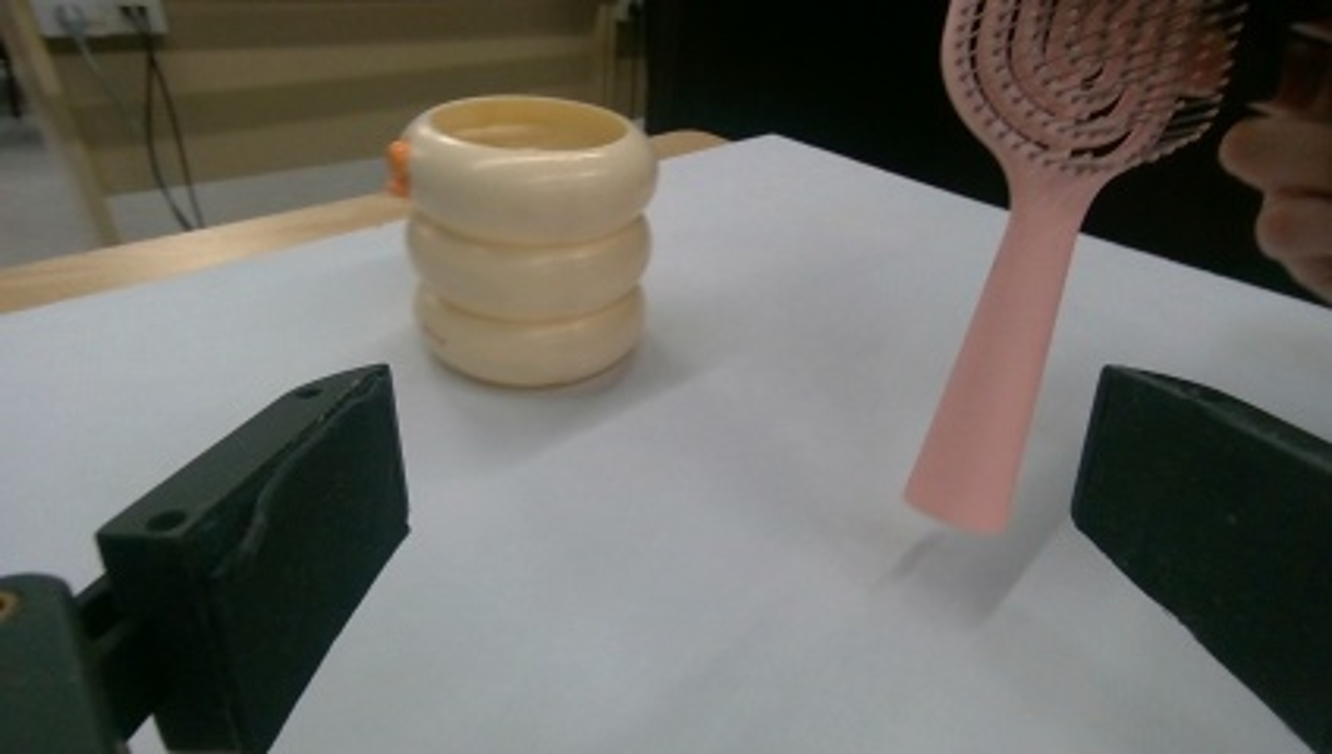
Q: If the wrist camera were rolled a half turn about its viewing axis before the shot, which side of the cream ribbed cup would the pink hairbrush appear on, right or left? Return JSON.
A: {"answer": "left"}
Q: One statement says the pink hairbrush is right of the image centre; another says it is left. Which should be accepted, the first or the second? Return JSON.
A: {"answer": "the first"}
Q: Putting the cream ribbed cup and the pink handle in a lunchbox without changing their sideways order in the image, on which side does the pink handle end up: right or left? Return JSON.
A: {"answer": "right"}
Q: If one sentence says the pink handle is not left of centre and another says the pink handle is not right of centre, which sentence is wrong, the first or the second? Return JSON.
A: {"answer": "the second"}
